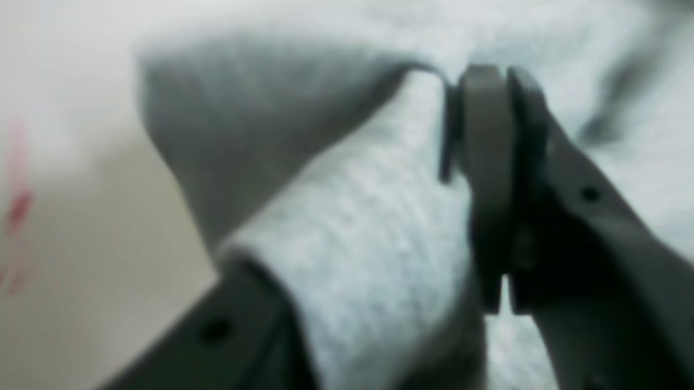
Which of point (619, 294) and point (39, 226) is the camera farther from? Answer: It's point (39, 226).
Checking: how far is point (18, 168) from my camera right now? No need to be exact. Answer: Estimated at 36 cm.
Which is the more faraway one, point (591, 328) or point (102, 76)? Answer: Point (102, 76) lies farther out.
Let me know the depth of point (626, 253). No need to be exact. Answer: It's 7 cm away.
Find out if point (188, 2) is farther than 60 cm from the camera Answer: no
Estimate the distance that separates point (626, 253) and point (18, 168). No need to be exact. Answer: Around 36 cm, point to point.
